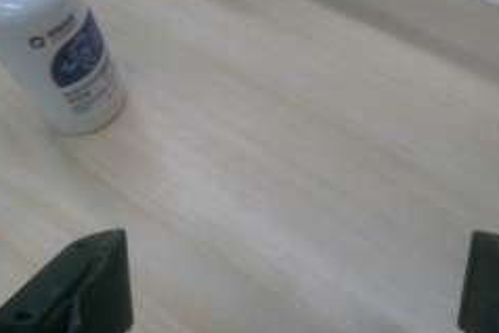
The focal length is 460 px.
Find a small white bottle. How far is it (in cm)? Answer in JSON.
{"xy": [26, 9], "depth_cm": 11.6}
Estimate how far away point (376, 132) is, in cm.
15.3
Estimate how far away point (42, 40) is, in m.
0.123
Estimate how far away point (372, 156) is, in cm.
15.0
